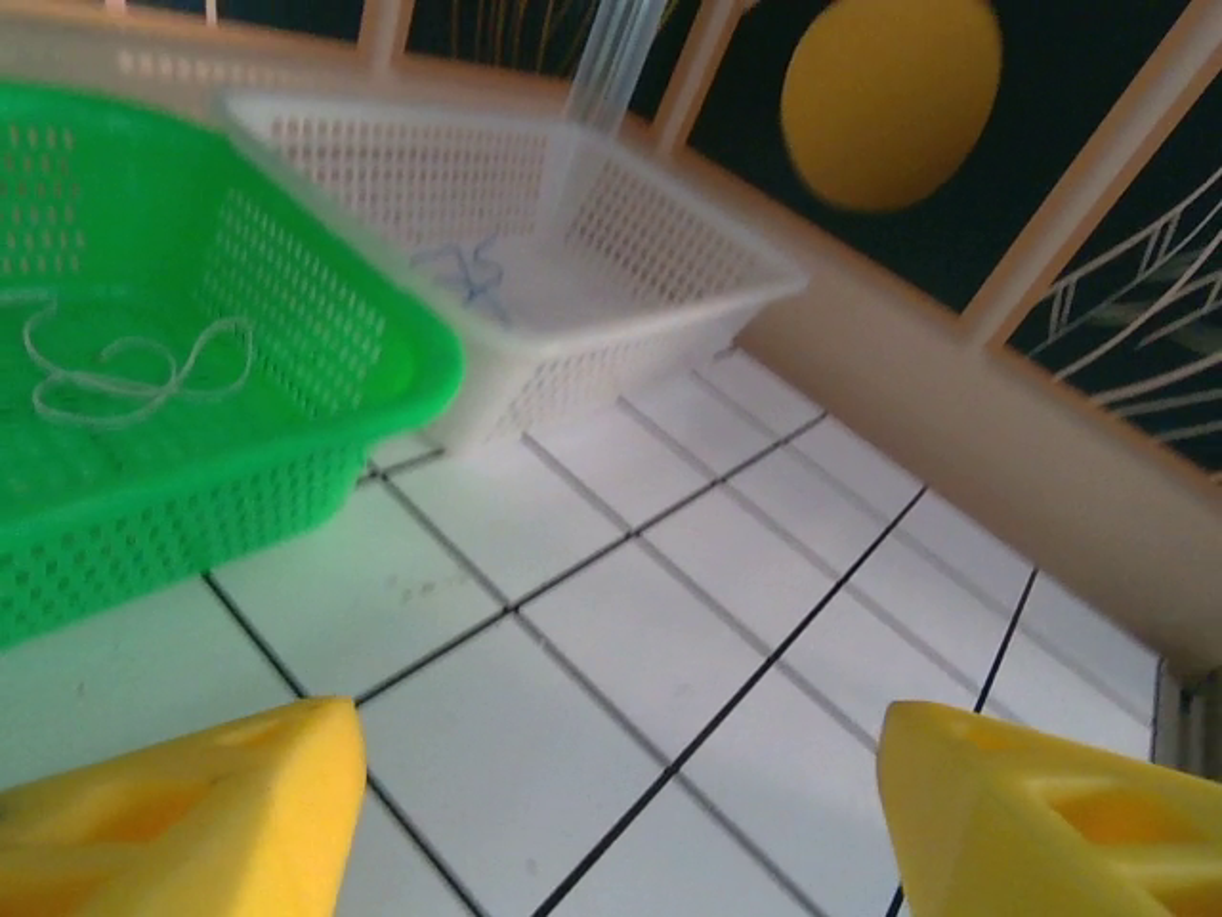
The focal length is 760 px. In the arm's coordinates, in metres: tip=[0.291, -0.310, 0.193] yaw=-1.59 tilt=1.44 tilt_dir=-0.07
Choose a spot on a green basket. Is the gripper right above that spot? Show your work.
Green basket: pixel (138, 220)
Spot straight below the gripper: below the picture
Offset right in the picture: about -0.215 m
Offset up in the picture: about 0.329 m
Picture right, in the arm's axes = (cos(yaw), sin(yaw)) = (cos(-1.59), sin(-1.59)) = (-0.019, -1.000)
Picture up, in the arm's axes = (-sin(yaw), cos(yaw)) = (1.000, -0.019)
Move = offset right * picture right + offset up * picture up = -0.215 * (-0.019, -1.000) + 0.329 * (1.000, -0.019) = (0.333, 0.209) m
Goal = tip + move = (0.291, -0.310) + (0.333, 0.209) = (0.624, -0.101) m
Length of the move = sqrt(0.333^2 + 0.209^2) = 0.393 m
Lined up (within 0.02 m)? 0.393 >= 0.02, so no
